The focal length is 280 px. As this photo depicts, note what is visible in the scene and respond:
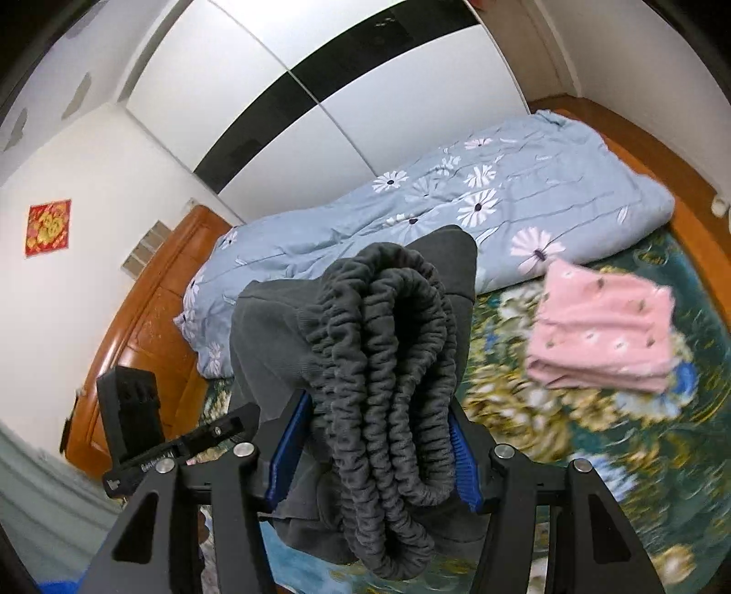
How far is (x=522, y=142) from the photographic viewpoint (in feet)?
2.786

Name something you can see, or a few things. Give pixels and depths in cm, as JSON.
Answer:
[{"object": "folded pink garment", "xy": [603, 338], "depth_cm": 35.9}, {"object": "pale blue daisy quilt", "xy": [457, 215], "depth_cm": 81.2}, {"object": "gathered elastic waistband", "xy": [389, 366], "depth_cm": 9.4}, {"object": "floral teal bedspread", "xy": [571, 434], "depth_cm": 37.0}]

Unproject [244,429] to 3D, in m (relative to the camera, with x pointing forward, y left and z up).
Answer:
(0.185, 0.093, -0.082)

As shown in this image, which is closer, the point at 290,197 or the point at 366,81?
the point at 366,81

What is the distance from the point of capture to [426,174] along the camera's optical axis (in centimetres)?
111.8

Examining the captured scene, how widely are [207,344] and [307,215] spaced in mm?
855

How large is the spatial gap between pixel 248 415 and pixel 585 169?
37.77 inches

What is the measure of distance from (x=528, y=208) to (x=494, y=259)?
20.4cm

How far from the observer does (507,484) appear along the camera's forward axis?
0.061 m

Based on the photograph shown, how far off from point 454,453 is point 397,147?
6.001ft

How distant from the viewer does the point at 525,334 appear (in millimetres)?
541

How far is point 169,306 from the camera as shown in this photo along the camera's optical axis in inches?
51.90

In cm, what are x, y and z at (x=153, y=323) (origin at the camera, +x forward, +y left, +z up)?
(120.9, 117.4, -2.3)

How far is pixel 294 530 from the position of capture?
4.86 inches

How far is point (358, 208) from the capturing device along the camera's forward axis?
4.222ft

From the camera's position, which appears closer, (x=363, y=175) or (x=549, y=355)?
(x=549, y=355)

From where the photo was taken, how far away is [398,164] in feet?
5.332
